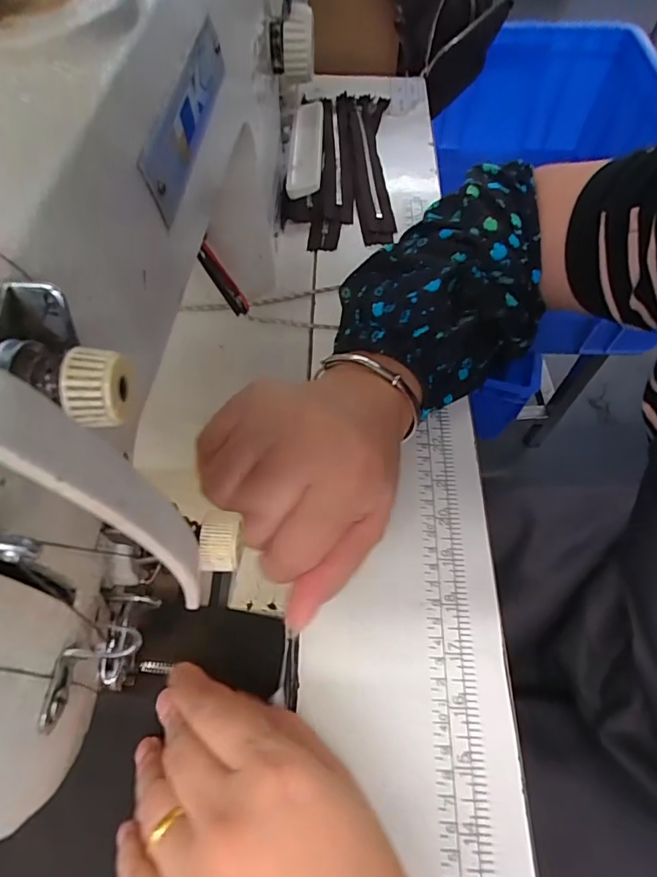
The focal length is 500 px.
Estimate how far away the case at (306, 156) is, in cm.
38.6
